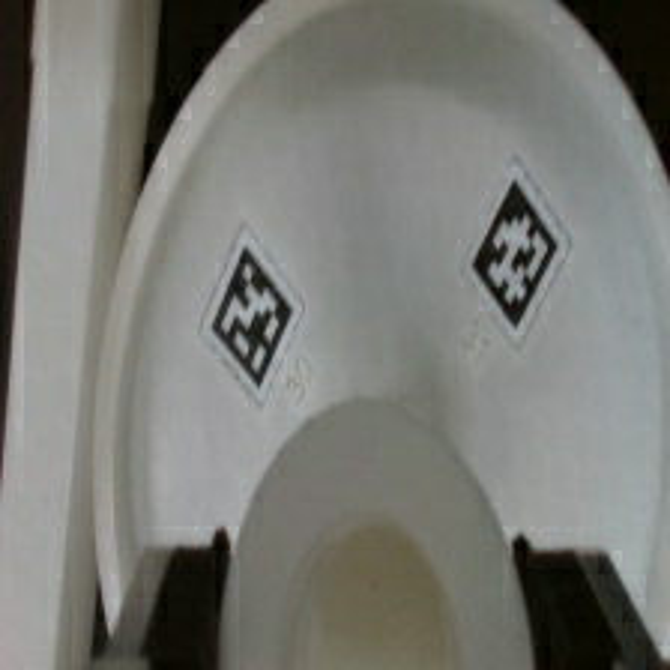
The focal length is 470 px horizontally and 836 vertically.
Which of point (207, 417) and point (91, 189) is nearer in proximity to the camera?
point (91, 189)

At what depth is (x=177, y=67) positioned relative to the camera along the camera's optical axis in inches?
6.03

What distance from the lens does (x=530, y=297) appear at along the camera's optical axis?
0.528 feet

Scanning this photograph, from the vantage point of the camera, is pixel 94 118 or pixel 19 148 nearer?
pixel 94 118

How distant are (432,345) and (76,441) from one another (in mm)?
115

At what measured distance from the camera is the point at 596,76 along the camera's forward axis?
0.144 meters

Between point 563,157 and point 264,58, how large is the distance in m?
0.097

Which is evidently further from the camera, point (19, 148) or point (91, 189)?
point (19, 148)

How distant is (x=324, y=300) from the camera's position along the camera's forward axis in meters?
0.161

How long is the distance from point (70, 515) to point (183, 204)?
0.212 ft

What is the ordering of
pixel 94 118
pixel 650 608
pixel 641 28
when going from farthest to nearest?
pixel 650 608 > pixel 641 28 > pixel 94 118

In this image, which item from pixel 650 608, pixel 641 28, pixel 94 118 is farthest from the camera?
pixel 650 608

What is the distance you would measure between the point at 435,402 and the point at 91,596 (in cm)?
13.2

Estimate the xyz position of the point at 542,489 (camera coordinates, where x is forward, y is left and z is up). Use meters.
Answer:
(0.170, -0.073, -0.032)

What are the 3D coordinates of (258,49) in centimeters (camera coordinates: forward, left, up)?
(13.8, 2.4, 4.6)

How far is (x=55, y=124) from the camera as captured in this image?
12.9 centimetres

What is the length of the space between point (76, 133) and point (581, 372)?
16.4 centimetres

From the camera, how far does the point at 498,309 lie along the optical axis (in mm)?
161

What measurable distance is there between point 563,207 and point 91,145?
14.5 centimetres

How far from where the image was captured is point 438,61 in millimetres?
150

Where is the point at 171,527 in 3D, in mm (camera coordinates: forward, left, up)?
(172, 61, -41)

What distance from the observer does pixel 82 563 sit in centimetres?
16.1

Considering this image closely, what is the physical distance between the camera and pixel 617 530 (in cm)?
17.3
